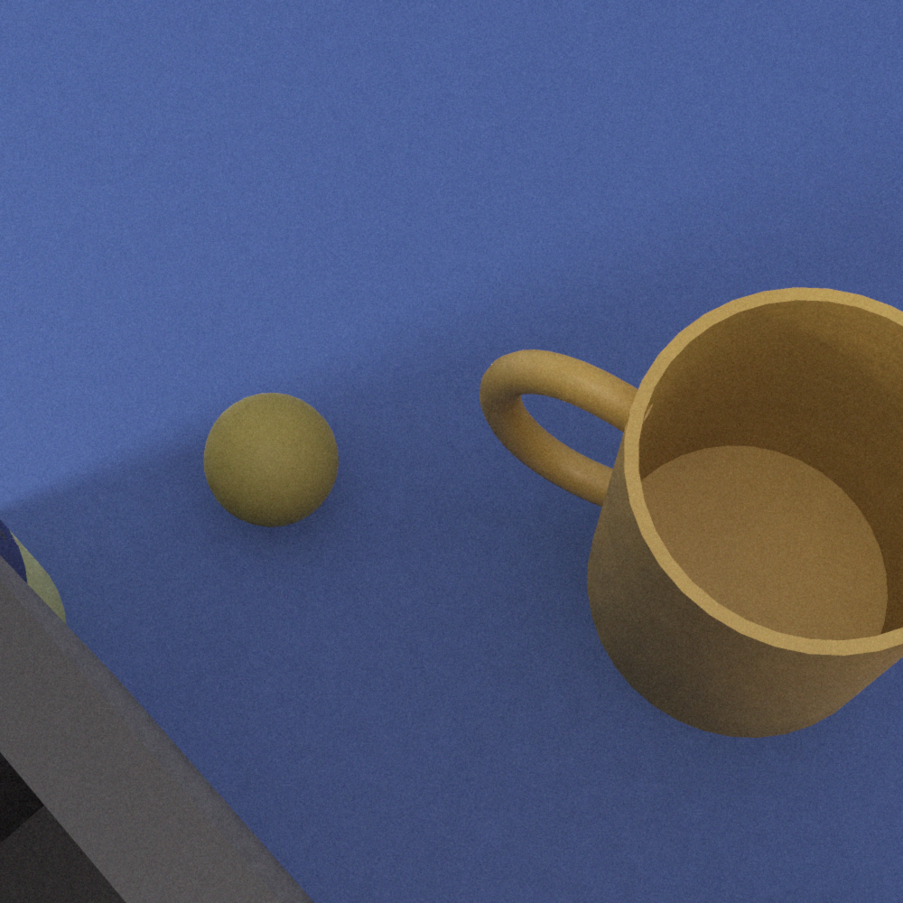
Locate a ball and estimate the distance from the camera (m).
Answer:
(271,460), 0.383 m

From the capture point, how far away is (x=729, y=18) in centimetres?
46.7

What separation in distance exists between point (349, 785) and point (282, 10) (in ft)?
0.756

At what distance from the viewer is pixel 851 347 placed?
34.9cm

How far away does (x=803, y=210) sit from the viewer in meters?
0.445

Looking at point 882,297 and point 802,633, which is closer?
point 802,633

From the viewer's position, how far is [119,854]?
6.65 inches

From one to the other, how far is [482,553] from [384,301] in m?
0.078

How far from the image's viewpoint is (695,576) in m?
0.403

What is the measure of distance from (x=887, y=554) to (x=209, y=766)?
0.180 meters

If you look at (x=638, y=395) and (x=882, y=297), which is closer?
(x=638, y=395)

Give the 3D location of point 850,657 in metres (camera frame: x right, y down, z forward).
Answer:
(0.079, 0.041, 0.309)

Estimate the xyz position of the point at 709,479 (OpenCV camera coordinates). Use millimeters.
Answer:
(68, 7, 413)

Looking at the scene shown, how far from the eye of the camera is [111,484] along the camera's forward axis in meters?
0.416

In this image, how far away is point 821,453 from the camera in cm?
40.4

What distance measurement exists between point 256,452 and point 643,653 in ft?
0.345

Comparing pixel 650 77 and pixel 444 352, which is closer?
pixel 444 352

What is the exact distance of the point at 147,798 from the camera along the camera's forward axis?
171 millimetres
